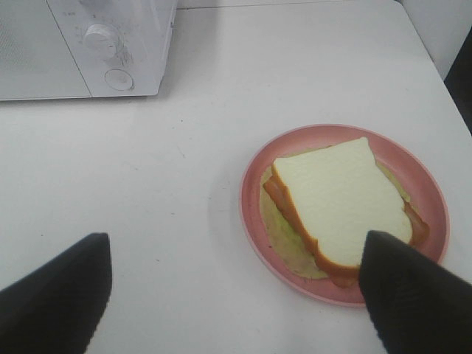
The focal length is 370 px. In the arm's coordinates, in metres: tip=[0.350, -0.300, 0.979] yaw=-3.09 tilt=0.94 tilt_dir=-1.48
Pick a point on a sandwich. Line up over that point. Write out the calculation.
Sandwich: pixel (336, 195)
Going straight down, the gripper lands at: (245, 349)
Gap right in the picture ~ 0.093 m
Gap up in the picture ~ 0.126 m
Picture right, in the arm's axes = (cos(yaw), sin(yaw)) = (cos(-3.09), sin(-3.09)) = (-0.999, -0.052)
Picture up, in the arm's axes = (-sin(yaw), cos(yaw)) = (0.052, -0.999)
Move = gap right * picture right + gap up * picture up = 0.093 * (-0.999, -0.052) + 0.126 * (0.052, -0.999) = (-0.086, -0.131) m
Goal = tip + move = (0.350, -0.300) + (-0.086, -0.131) = (0.264, -0.431) m
Length of the move = sqrt((-0.086)**2 + (-0.131)**2) = 0.157 m
Lined up already (within 0.02 m)? 0.157 >= 0.02, so no
